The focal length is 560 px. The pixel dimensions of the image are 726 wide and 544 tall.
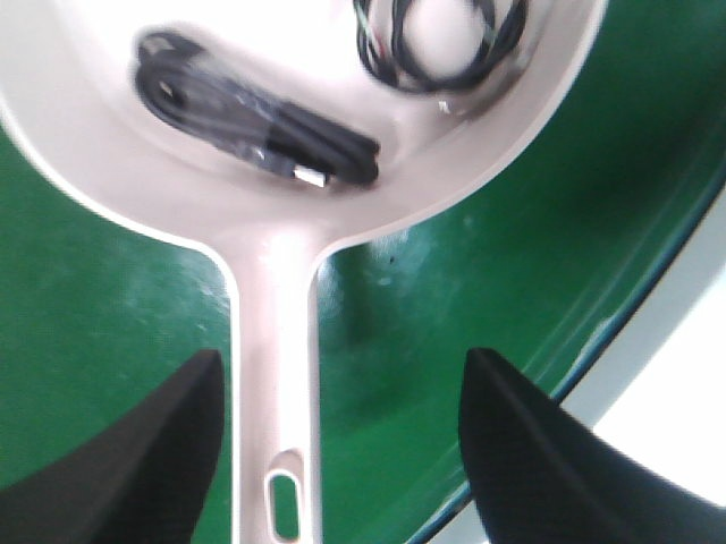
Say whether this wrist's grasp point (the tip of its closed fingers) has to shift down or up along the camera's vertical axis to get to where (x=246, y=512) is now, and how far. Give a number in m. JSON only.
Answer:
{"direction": "down", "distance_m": 0.066}

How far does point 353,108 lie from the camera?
0.239 m

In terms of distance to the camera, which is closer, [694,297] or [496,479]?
[496,479]

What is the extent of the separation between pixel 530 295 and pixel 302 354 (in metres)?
0.108

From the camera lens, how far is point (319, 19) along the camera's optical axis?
0.753ft

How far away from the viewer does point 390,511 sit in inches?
11.27

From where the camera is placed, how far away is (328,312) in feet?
0.870

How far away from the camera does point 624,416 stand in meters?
0.212

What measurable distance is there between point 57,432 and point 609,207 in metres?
0.306

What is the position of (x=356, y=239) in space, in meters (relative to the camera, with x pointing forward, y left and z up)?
(0.186, -0.003, 0.002)

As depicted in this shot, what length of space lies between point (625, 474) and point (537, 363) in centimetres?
18.7

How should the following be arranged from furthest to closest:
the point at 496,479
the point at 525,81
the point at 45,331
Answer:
the point at 45,331 > the point at 525,81 > the point at 496,479

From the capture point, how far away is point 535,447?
8.3 cm

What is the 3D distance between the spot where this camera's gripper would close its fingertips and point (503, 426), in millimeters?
36

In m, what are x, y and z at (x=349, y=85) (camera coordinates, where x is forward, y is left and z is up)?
(0.237, -0.001, 0.068)

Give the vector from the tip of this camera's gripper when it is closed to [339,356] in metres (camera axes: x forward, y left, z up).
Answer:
(0.150, 0.004, -0.023)

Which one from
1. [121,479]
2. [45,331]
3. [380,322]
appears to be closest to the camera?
[121,479]

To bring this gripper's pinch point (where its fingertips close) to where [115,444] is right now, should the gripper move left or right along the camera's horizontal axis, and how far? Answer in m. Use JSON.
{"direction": "left", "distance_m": 0.033}

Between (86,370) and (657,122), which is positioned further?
(86,370)

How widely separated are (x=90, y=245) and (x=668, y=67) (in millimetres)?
266

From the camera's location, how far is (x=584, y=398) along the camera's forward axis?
22.8cm

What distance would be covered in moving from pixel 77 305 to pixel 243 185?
123mm

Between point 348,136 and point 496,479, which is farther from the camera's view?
point 348,136

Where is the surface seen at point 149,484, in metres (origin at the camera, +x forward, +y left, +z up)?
(0.073, 0.026, -0.031)

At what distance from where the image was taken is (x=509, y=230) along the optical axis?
0.240m

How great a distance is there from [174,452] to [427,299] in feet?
0.600

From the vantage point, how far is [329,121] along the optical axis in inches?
8.76
